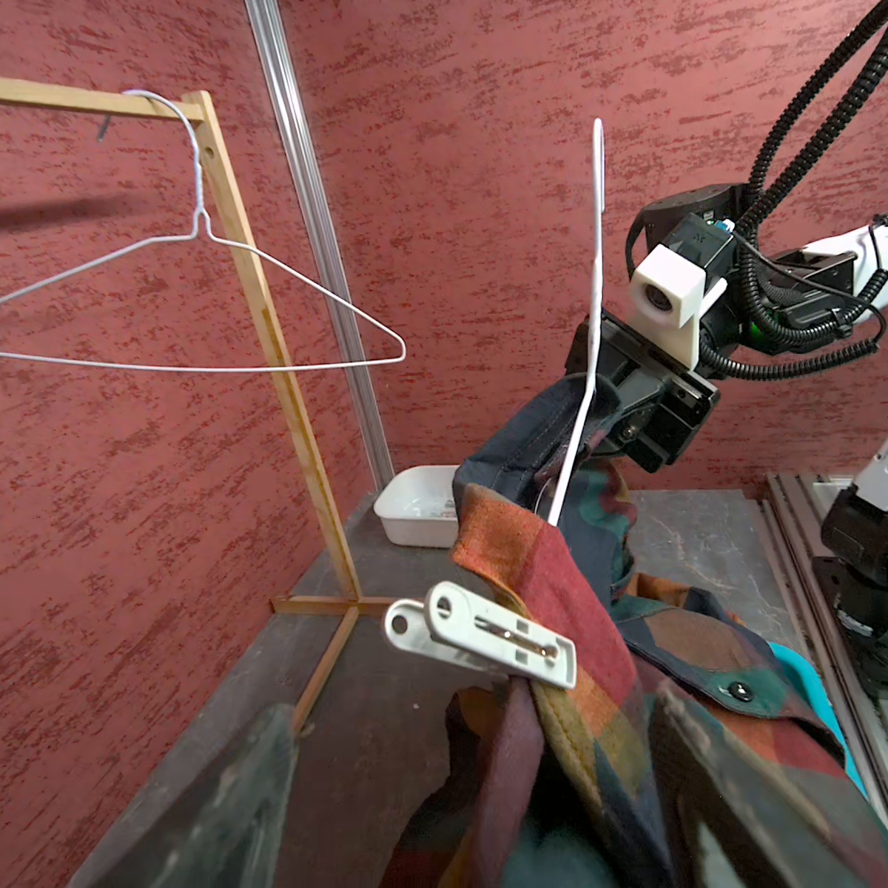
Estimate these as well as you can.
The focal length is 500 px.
Q1. Tell me the along-axis distance from the gripper's tips to the whitish clothespin. I need it in cm. Roughly is fine. Digits only.
A1. 2

